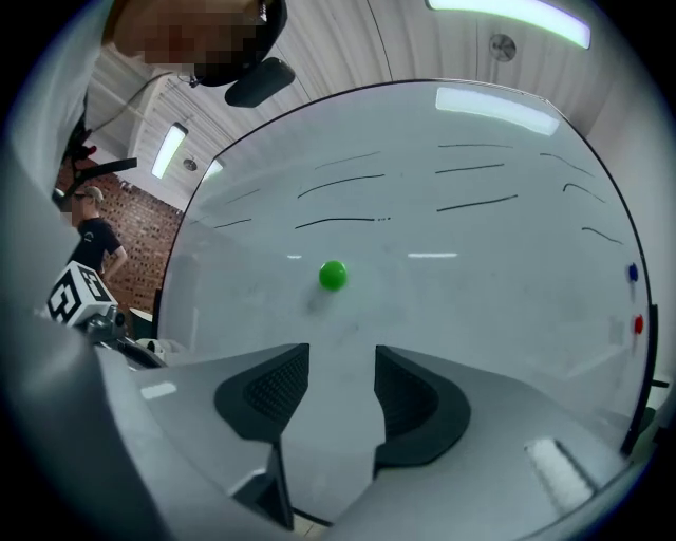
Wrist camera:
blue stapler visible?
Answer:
No
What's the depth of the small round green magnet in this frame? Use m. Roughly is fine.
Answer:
0.14 m
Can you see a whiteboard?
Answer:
Yes
